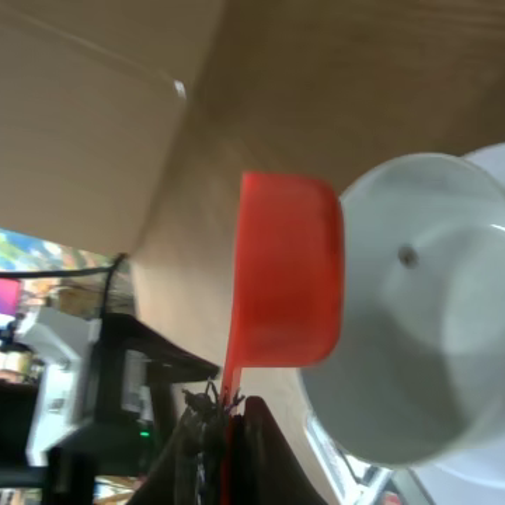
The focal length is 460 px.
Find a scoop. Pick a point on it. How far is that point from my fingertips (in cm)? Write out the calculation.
Where the fingertips would meet: pixel (234, 418), depth ≈ 9.5 cm
Scoop: pixel (288, 254), depth ≈ 11.6 cm
Ahead = object depth − fingertip depth = 11.6 − 9.5 = 2.1 cm
Right of the fingertips ≈ 1.4 cm
Down from the fingertips ≈ -3.4 cm
Total distance = √(ahead² + right² + down²) = √(2.1² + 1.4² + (-3.4)²) = 4.2 cm
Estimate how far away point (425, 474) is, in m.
0.213
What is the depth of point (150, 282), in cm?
84.4
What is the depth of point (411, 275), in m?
0.223
